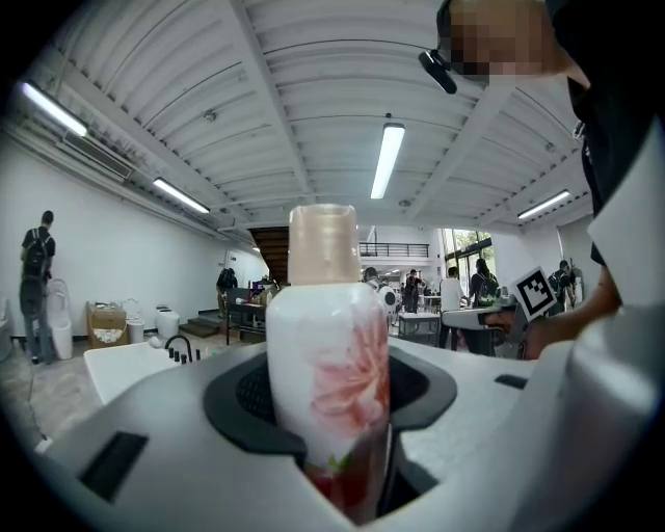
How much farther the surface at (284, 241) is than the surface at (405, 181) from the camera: 2.10 m.
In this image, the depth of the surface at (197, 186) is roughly 1.88 m.
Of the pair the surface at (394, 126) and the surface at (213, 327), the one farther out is the surface at (213, 327).
